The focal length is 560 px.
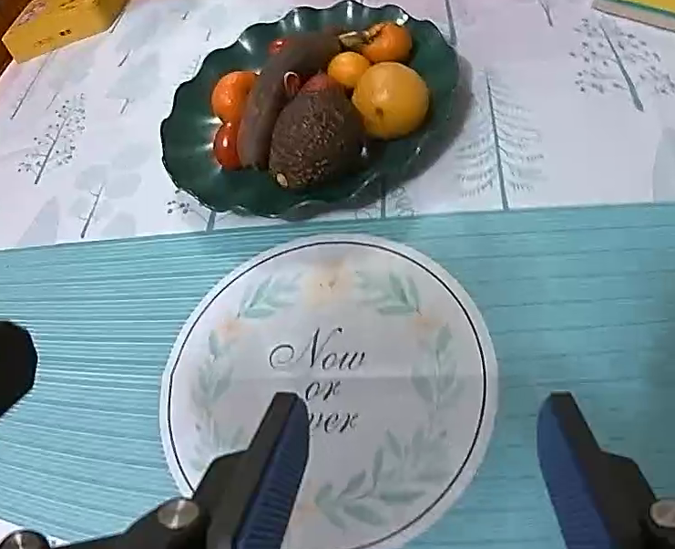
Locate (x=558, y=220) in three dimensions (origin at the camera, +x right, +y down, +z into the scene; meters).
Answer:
(0.140, -0.034, 0.332)

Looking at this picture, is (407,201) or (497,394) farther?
(407,201)

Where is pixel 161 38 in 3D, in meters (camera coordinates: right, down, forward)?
(-0.210, -0.265, 0.579)

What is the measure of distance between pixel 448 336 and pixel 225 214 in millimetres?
190

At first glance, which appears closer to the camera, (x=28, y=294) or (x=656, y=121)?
(x=656, y=121)

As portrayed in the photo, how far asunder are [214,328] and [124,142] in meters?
0.24

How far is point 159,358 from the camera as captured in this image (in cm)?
35.6

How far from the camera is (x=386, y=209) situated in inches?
14.60

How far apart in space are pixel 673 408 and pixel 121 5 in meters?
0.77

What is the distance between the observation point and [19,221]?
1.565ft

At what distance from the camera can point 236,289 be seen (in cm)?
36.7

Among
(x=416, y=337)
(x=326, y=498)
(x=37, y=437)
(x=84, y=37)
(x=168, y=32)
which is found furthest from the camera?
(x=84, y=37)

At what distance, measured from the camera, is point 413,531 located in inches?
10.35

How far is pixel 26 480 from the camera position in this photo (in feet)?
1.09

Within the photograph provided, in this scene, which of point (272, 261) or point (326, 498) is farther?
point (272, 261)

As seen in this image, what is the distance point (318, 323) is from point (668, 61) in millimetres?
355

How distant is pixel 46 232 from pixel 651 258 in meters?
0.48

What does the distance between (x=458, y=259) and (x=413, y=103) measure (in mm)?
112

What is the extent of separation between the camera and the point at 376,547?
26.3 centimetres

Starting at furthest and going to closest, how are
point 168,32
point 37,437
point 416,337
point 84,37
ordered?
point 84,37 > point 168,32 > point 37,437 > point 416,337

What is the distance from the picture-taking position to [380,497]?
276mm

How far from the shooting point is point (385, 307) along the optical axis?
33.3 cm

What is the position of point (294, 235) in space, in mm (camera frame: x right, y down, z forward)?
(-29, -26, 378)
